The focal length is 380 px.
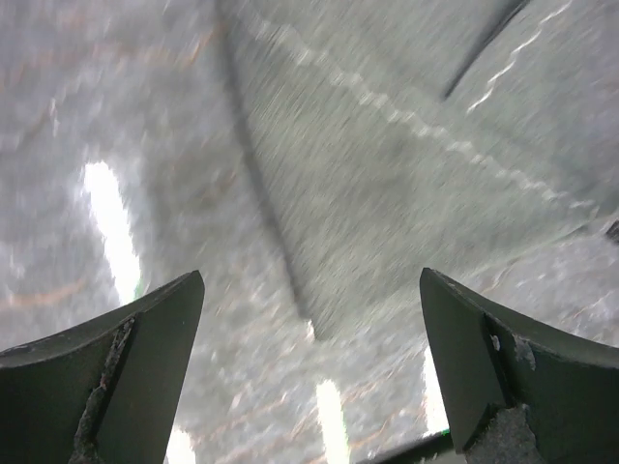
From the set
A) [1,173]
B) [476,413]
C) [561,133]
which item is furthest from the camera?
[561,133]

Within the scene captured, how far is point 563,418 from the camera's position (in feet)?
0.211

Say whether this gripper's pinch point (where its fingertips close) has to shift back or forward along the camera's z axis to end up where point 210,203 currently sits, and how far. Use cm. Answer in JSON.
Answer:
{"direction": "forward", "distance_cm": 6.2}

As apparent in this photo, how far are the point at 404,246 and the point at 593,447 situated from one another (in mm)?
176

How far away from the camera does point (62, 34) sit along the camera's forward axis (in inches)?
6.86

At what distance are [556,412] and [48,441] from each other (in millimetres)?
90

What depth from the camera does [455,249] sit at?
0.243 m

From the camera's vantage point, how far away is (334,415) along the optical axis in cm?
27.1

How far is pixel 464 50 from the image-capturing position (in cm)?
23.8

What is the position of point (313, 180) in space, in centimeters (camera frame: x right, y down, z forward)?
(-0.1, -3.2, 22.6)

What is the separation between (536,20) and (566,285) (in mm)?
207

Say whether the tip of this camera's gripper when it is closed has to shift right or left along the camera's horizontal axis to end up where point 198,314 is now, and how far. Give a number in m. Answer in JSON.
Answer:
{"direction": "left", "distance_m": 0.043}

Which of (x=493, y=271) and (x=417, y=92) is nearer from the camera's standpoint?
(x=417, y=92)

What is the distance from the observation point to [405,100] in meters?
0.233

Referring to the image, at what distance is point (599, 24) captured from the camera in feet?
0.877

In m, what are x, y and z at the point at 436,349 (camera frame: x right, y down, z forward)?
(0.042, 0.040, 0.131)

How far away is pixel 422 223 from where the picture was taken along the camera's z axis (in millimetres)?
240

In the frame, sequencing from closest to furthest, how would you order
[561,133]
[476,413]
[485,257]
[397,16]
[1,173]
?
[476,413]
[1,173]
[397,16]
[485,257]
[561,133]

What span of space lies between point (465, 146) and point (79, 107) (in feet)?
0.744

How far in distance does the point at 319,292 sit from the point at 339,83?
0.404 ft

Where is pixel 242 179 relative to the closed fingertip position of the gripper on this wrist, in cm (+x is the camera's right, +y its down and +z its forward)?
(-3.9, -4.9, 6.4)

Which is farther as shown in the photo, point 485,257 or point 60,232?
point 485,257

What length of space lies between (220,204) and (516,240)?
197 mm

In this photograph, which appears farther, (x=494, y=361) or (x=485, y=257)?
(x=485, y=257)

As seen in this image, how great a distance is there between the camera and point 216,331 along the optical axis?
0.229 metres

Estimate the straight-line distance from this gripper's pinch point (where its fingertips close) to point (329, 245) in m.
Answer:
0.081

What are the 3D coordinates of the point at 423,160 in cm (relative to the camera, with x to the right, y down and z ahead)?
(7.0, -4.7, 24.5)
